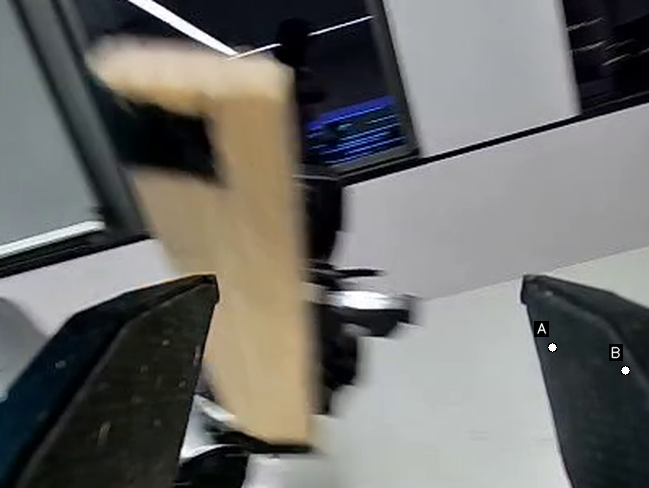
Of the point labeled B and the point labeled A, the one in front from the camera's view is the point labeled B.
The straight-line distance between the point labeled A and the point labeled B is 1 inch.
